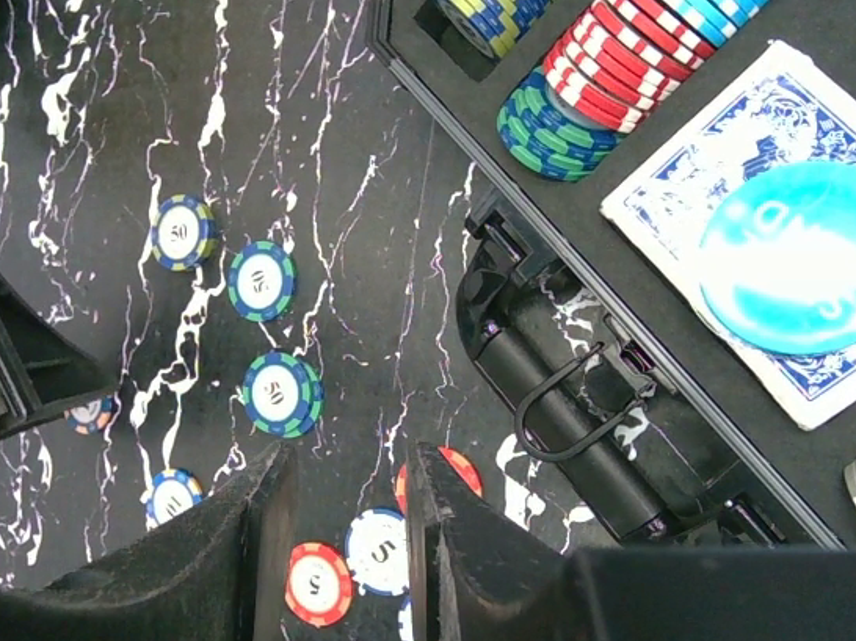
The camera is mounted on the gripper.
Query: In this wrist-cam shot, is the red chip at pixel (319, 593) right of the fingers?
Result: No.
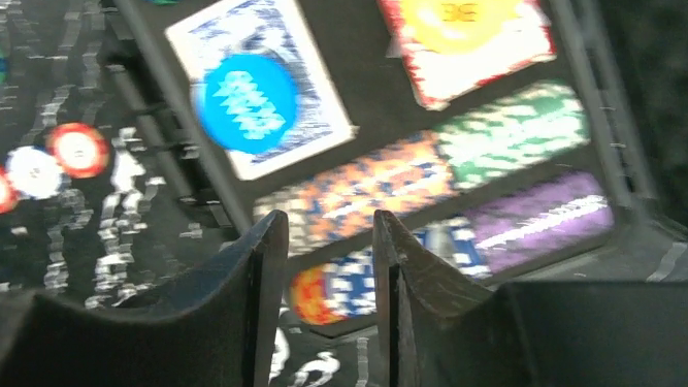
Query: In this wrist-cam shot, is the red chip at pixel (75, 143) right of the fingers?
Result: No.
